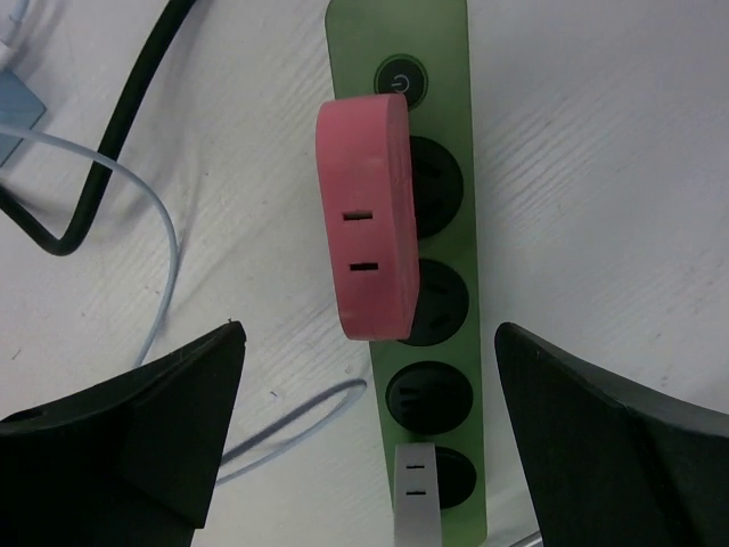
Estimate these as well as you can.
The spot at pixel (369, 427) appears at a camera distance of nine inches.
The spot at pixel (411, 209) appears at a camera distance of six inches.
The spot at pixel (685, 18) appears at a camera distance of six inches.
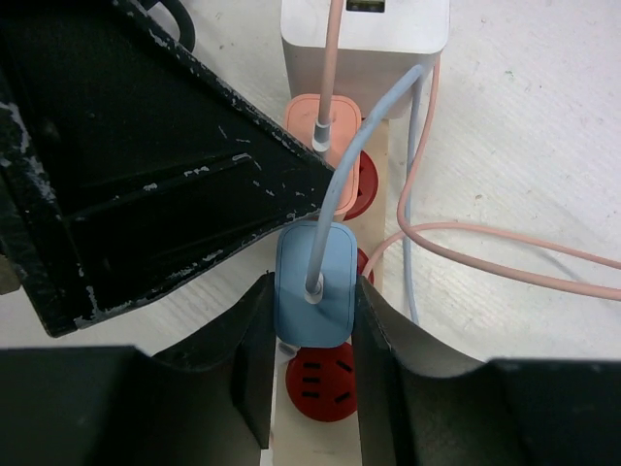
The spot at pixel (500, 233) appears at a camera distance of eight inches.
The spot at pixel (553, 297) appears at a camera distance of eight inches.
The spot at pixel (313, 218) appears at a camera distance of five inches.
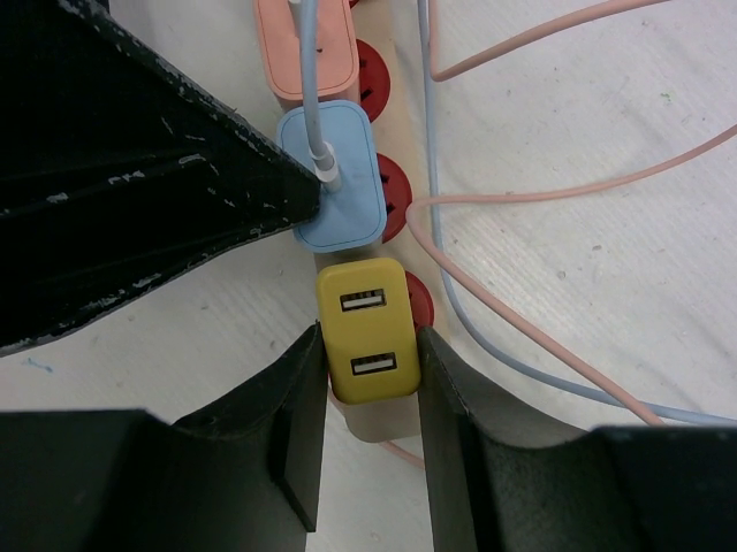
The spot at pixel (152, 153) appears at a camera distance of four inches.
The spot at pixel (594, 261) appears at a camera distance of eight inches.
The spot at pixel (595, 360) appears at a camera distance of eight inches.
